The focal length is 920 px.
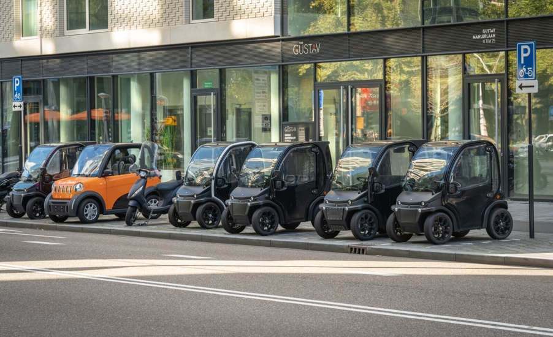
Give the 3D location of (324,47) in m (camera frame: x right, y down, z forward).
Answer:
(1.28, -3.22, 24.41)

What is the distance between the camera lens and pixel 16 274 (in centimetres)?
1167

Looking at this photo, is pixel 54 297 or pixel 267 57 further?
pixel 267 57

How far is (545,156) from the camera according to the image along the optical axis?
21078 millimetres

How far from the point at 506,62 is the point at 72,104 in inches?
622

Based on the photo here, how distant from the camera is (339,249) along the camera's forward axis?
1455 cm

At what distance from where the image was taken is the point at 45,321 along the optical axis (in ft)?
27.8

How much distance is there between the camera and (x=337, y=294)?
9.79 metres

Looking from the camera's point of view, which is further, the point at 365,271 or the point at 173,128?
the point at 173,128

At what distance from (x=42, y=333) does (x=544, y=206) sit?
48.4ft

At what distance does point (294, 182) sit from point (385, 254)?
329 centimetres

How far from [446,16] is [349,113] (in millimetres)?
3583

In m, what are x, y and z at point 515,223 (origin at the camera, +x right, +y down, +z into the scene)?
(4.50, 1.05, 17.30)

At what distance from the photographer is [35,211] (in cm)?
2136

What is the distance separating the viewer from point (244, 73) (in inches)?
1040

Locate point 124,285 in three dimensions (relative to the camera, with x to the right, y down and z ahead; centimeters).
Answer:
(-175, 135, 1059)

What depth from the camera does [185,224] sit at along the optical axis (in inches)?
732

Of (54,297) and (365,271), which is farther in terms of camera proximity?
(365,271)

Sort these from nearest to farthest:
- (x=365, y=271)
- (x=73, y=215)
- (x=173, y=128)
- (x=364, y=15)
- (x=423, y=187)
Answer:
(x=365, y=271)
(x=423, y=187)
(x=73, y=215)
(x=364, y=15)
(x=173, y=128)

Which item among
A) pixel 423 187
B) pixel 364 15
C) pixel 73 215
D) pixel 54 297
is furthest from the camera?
pixel 364 15

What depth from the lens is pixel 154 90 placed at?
28812 mm

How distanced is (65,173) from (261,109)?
6515 millimetres

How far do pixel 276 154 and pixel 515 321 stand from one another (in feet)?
29.8
